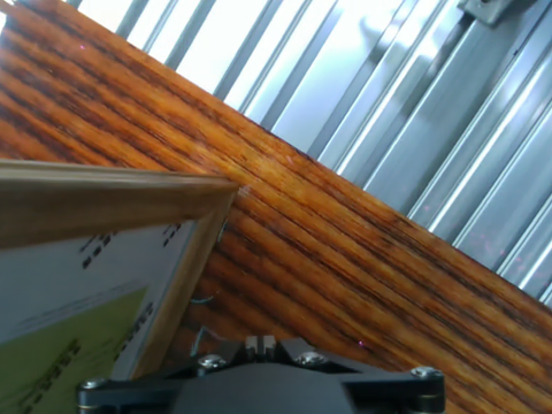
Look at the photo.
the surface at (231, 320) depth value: 0.394 meters
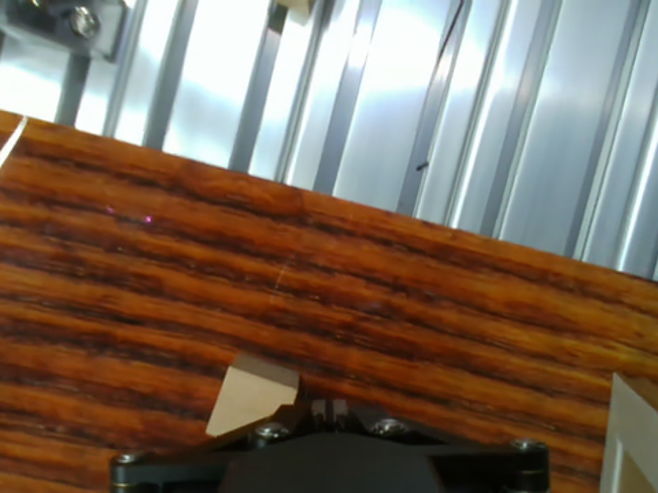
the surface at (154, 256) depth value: 0.284 meters
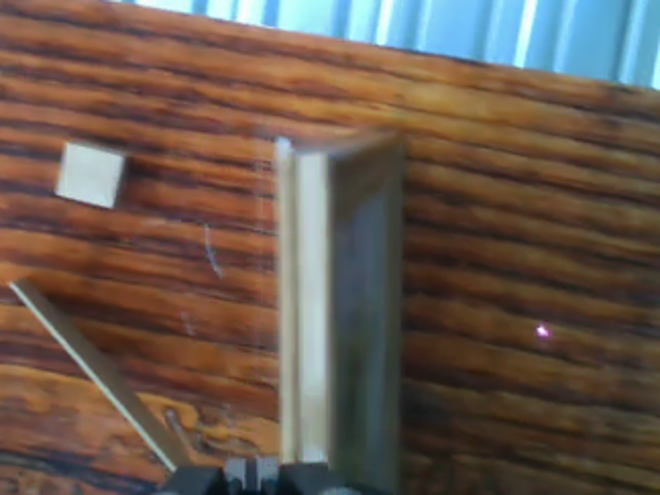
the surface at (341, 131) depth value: 0.525 meters
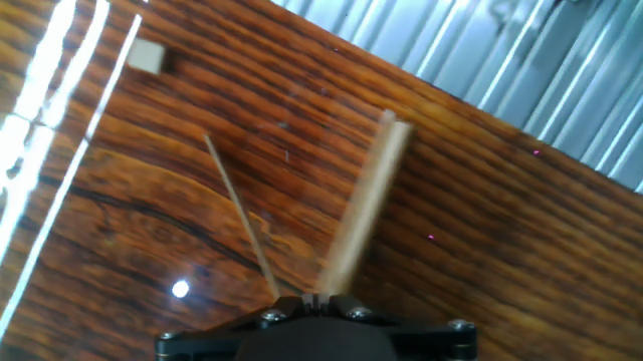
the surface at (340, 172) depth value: 0.523 meters
